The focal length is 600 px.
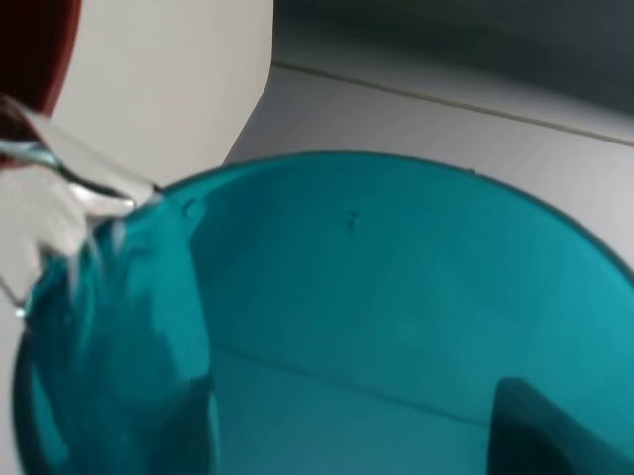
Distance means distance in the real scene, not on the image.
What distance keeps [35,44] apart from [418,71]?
1.709 ft

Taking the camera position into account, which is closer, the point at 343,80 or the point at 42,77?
the point at 42,77

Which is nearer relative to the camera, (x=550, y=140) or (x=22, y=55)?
(x=22, y=55)

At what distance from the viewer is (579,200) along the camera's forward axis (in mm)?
538

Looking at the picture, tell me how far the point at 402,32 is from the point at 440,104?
0.10 meters

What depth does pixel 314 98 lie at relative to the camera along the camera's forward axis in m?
0.58

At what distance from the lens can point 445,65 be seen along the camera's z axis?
1.950 ft

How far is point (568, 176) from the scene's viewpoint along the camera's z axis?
0.55m

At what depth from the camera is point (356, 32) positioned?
611mm

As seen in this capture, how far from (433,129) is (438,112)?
19 millimetres

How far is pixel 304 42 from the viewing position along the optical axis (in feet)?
1.99

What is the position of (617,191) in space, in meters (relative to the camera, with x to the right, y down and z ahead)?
(0.264, -0.042, 0.540)

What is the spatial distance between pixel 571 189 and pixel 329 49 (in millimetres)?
266

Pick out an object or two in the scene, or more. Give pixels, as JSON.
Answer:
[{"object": "teal cup", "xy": [376, 298]}]

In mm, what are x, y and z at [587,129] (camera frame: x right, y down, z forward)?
(251, -102, 568)

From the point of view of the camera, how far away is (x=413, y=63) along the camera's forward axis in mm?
596

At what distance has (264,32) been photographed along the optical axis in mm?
492
